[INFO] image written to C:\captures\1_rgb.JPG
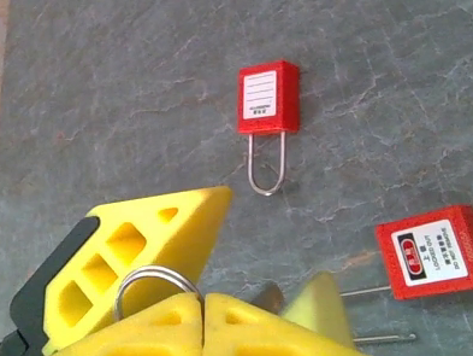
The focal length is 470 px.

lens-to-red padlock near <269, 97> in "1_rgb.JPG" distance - 307 mm
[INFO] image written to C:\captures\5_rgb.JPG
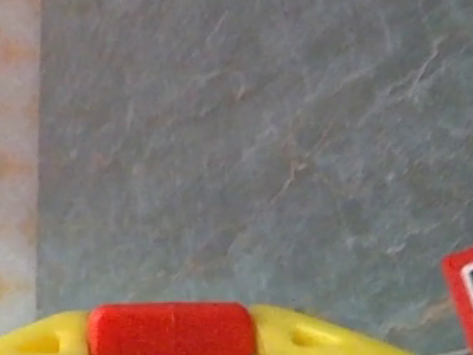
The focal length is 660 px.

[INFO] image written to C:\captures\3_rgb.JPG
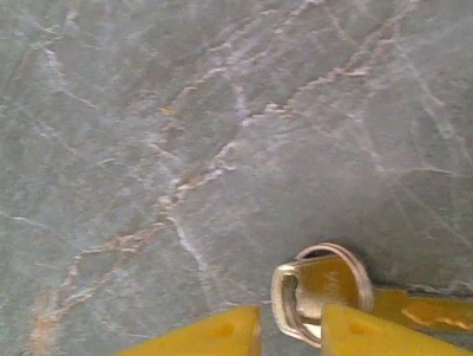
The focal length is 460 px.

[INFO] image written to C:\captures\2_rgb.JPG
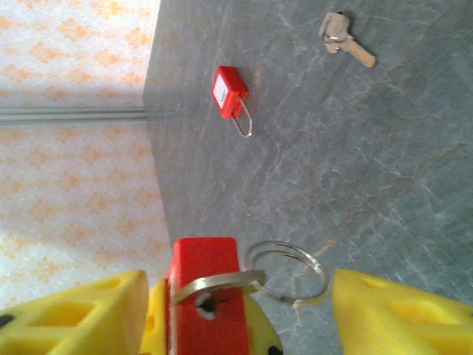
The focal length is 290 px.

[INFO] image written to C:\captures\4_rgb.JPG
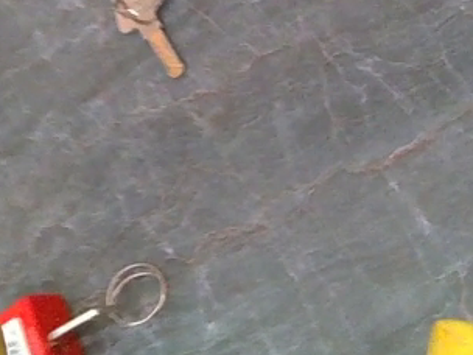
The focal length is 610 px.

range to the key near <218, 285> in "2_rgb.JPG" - 76 mm
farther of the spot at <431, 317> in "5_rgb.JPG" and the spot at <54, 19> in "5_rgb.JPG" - the spot at <54, 19> in "5_rgb.JPG"
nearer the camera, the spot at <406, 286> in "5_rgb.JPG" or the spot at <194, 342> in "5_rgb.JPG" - the spot at <194, 342> in "5_rgb.JPG"
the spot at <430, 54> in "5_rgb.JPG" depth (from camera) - 279 mm
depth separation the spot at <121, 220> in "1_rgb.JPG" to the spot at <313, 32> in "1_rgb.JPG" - 176 mm
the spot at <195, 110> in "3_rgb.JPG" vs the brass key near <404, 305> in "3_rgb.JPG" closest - the brass key near <404, 305> in "3_rgb.JPG"
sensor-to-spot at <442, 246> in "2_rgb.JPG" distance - 150 mm
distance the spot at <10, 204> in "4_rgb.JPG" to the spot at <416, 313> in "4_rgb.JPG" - 170 mm
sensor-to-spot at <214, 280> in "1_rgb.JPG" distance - 355 mm
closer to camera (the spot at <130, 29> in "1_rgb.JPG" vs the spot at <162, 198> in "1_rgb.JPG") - the spot at <162, 198> in "1_rgb.JPG"
